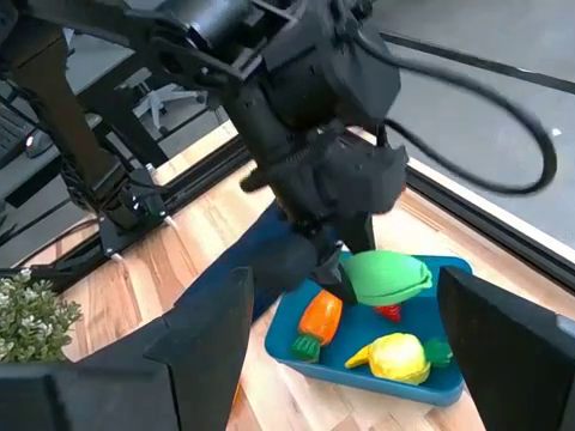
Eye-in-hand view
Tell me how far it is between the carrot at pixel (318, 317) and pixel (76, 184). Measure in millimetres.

430 millimetres.

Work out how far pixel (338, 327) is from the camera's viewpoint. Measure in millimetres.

430 millimetres.

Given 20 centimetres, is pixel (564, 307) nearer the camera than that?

No.

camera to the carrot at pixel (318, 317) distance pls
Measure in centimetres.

41.1 centimetres.

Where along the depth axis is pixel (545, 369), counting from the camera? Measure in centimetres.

6.1 centimetres.

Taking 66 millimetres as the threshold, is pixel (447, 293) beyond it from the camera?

Yes.

